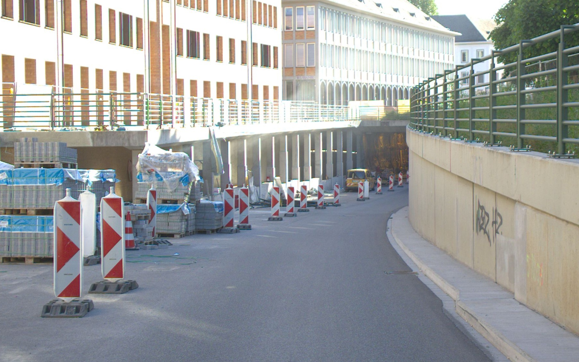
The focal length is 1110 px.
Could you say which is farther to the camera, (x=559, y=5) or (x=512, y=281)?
(x=559, y=5)

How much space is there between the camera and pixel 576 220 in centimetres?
935

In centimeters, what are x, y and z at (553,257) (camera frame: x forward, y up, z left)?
(1023, -70, -243)

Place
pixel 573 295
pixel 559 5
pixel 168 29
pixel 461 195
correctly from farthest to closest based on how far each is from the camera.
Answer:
1. pixel 168 29
2. pixel 559 5
3. pixel 461 195
4. pixel 573 295

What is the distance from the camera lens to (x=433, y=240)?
2413cm

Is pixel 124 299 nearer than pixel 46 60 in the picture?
Yes

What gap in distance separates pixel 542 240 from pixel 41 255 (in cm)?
1001

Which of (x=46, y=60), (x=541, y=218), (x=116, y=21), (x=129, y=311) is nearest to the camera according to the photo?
(x=541, y=218)

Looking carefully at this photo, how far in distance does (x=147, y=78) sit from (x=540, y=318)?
66445mm

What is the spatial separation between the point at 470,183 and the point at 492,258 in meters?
2.62

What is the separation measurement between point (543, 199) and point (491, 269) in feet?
14.2

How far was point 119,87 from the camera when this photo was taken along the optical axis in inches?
2655

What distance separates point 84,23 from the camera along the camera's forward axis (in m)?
60.6

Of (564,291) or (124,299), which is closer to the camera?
(564,291)

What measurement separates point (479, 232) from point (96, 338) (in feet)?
24.1

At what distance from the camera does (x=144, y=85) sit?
72999mm

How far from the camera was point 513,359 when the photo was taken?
350 inches

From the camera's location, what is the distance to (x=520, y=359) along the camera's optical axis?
8641mm

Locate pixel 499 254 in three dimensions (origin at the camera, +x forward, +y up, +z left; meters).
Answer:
(14.06, -0.93, -2.66)

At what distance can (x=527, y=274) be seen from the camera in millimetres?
11432

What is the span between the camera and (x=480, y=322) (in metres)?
10.7

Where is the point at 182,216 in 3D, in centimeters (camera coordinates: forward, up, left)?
(2653, -85, 256)

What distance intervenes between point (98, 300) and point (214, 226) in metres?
15.8
